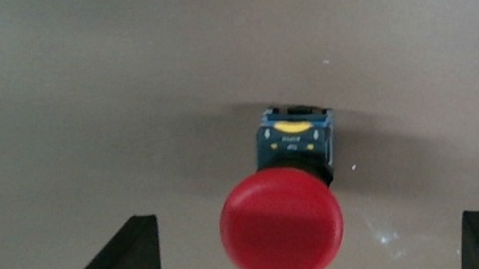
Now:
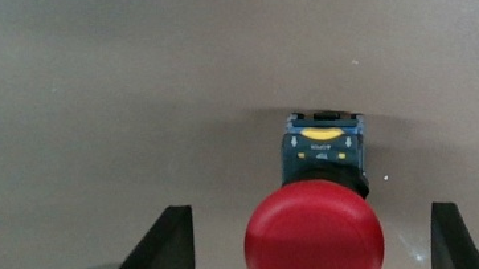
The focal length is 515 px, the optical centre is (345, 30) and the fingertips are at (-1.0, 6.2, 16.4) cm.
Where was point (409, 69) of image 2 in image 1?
[377, 68]
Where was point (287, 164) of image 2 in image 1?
[261, 154]
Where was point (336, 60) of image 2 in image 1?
[310, 59]
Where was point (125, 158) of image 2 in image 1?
[111, 146]
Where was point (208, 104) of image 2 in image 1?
[190, 97]
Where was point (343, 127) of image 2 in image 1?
[313, 121]
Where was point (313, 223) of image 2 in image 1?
[282, 205]
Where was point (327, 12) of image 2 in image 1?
[301, 15]
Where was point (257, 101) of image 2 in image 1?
[236, 95]
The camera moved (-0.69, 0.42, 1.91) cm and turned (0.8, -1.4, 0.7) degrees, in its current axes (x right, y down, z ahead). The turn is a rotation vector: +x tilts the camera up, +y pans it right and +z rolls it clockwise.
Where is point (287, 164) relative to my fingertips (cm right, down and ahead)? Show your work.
In image 1: (261, 154)
Lens distortion: small
Without the rotation = (261, 154) rotated by (-0.8, 1.4, -0.7) degrees = (275, 162)
Parallax in x = 275 − 287 = -12 px
Pixels from centre = 275 − 345 = -70 px
Depth = (focal length × move right − pixels from centre × move ahead) / parallax = (515 × (-0.69) − (-70) × 1.91) / (-12) = (-355.35 − (-133.7)) / (-12) = -221.65 / (-12) = 18.5 cm
Right of the camera = (x − centre x) × depth / focal length = (287 − 345) × 18.5 / 515 = -2.1 cm
Down from the camera = (y − centre y) × depth / focal length = (164 − 30) × 18.5 / 515 = 4.8 cm
Offset = (right, down, depth) − fingertips = (-2.1, 4.8, 18.5) − (-1.0, 6.2, 16.4) = (-1.1, -1.4, 2.1) cm
Would the fingertips close on that exact spot? no
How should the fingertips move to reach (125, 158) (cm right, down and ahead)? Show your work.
In image 1: (111, 146)
Lens distortion: small
Without the rotation = (111, 146) rotated by (-0.8, 1.4, -0.7) degrees = (127, 155)
Parallax in y = 155 − 158 = -3 px, too small to triangulate
Depth by eye ≈ 21.4 cm
Right of the camera = (x − centre x) × depth / focal length = (125 − 345) × 21.4 / 515 = -9.1 cm
Down from the camera = (y − centre y) × depth / focal length = (158 − 30) × 21.4 / 515 = 5.3 cm
Offset = (right, down, depth) − fingertips = (-9.1, 5.3, 21.4) − (-1.0, 6.2, 16.4) = (-8.1, -0.9, 5.0) cm
Would the fingertips close on that exact spot? no
